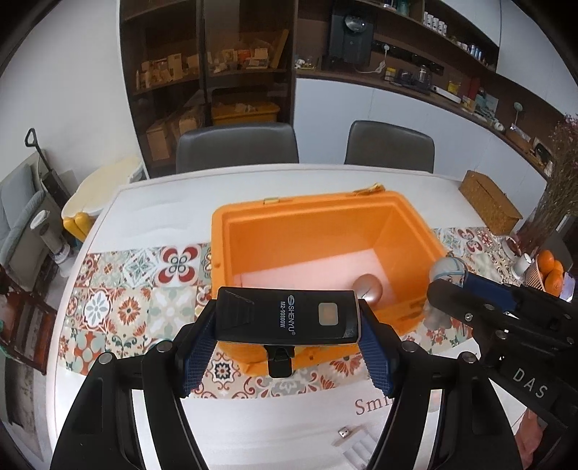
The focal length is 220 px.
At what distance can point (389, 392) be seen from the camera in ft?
0.207

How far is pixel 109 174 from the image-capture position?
110.7cm

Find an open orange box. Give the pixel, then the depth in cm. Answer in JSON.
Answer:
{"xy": [224, 231], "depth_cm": 26.7}

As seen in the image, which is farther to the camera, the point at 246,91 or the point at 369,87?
the point at 246,91

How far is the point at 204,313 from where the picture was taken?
0.333 ft

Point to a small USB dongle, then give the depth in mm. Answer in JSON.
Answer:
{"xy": [345, 432], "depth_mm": 216}

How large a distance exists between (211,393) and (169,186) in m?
0.547

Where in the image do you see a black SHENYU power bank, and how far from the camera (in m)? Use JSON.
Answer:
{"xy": [289, 315], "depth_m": 0.101}

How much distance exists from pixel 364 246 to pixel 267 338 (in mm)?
342

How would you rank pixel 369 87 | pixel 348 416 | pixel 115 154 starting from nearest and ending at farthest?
pixel 348 416
pixel 369 87
pixel 115 154

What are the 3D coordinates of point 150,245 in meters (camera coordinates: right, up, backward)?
(-0.298, 0.001, -0.421)

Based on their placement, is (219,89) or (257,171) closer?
(257,171)

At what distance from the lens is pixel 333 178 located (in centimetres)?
61.0

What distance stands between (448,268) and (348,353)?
0.218 metres

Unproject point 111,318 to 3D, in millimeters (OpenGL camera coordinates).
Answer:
(-326, -135, -303)

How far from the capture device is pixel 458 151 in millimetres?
1125

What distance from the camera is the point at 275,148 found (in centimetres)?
62.3

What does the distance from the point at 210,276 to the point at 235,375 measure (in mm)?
182

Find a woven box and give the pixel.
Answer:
(490, 206)

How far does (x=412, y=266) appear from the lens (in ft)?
0.999

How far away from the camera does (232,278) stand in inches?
9.09
